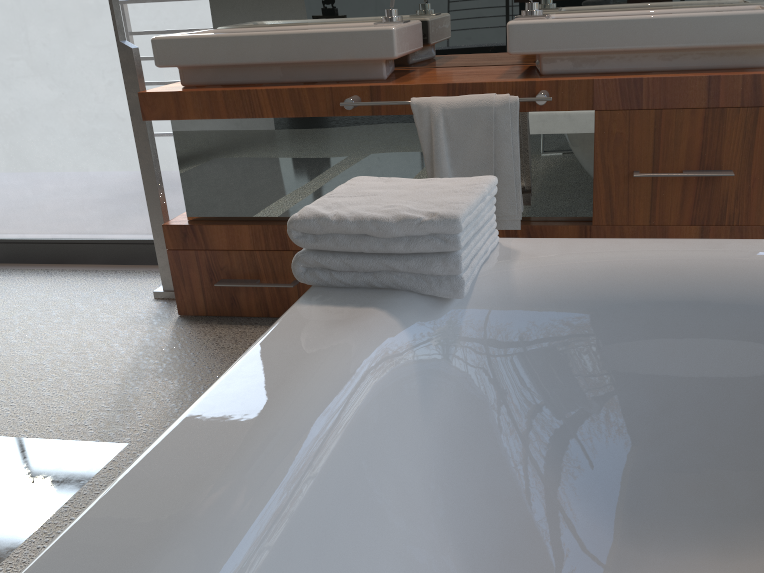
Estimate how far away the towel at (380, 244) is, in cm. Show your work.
Edge pixels: (289, 237), (497, 234)
True size: about 37.2 cm
Size in the image = sqrt((497 - 289)^2 + (237 - 234)^2) = 208 px
Focal length: about 890 px
Distance = focal length * true size / size in the image = 890 * 37.2 / 208 = 159.2 cm
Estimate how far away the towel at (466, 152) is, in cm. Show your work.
Edge pixels: (500, 94), (500, 229)
True size: about 37.3 cm
Size in the image = 229 - 94 = 135 px
Distance = focal length * true size / size in the image = 890 * 37.3 / 135 = 245.9 cm
